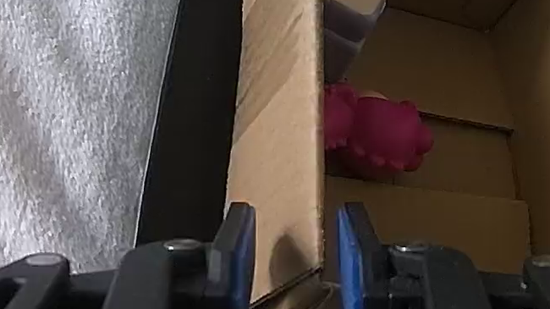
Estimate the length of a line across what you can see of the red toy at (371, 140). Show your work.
True size ≈ 3.4 cm
Opposite edges: (360, 177), (384, 98)
Apparent size = √((384 - 360)² + (177 - 98)²) = 83 px
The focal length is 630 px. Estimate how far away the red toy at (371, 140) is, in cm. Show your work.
Distance = focal length · true size / apparent size = 630 · 3.4 / 83 = 25.8 cm
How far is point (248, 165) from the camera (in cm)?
21.0
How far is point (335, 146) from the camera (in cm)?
25.0
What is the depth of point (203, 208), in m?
0.232
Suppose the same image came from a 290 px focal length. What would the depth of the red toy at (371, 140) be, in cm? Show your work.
Distance = focal length · true size / apparent size = 290 · 3.4 / 83 = 11.9 cm
